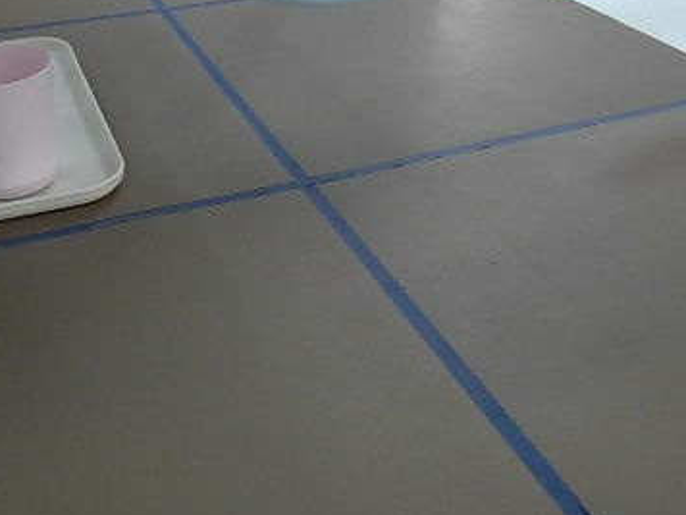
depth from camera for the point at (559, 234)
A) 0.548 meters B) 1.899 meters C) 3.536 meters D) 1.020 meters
A
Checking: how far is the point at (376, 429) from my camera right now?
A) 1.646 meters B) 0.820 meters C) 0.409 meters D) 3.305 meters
C
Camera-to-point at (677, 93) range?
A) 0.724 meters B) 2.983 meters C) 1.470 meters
A
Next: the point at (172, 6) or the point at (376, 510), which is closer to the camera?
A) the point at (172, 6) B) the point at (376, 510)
B
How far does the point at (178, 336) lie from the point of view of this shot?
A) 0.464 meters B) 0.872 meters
A
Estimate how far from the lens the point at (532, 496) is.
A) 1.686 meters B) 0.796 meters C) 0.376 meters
C
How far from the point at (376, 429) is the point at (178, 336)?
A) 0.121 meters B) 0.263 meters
A
